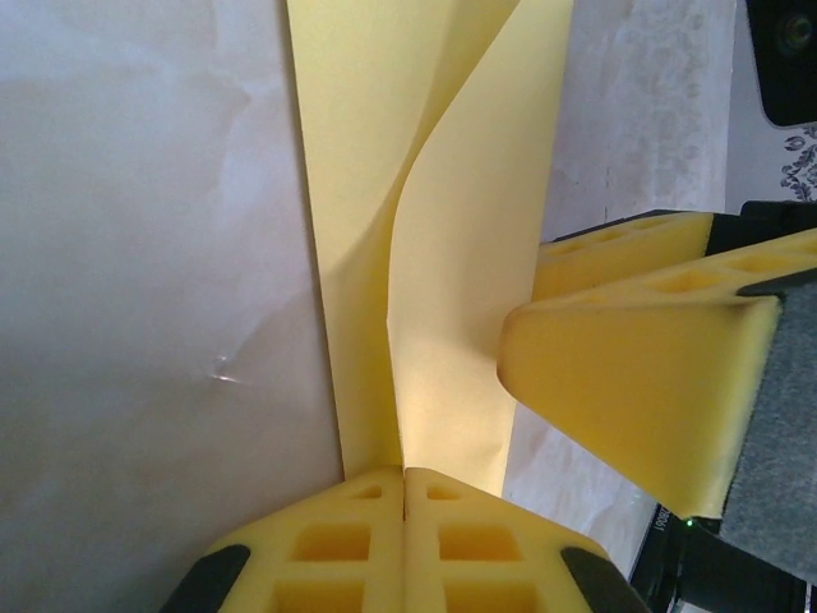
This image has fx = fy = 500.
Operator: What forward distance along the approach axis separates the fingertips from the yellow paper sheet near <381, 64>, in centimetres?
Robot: About 2.6 centimetres, forward only.
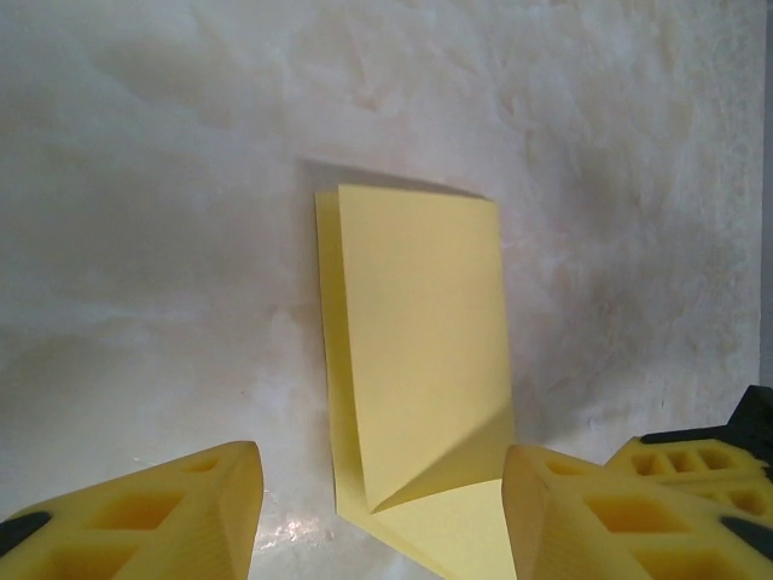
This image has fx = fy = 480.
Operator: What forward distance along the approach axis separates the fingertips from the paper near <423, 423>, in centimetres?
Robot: About 5.9 centimetres, forward only.
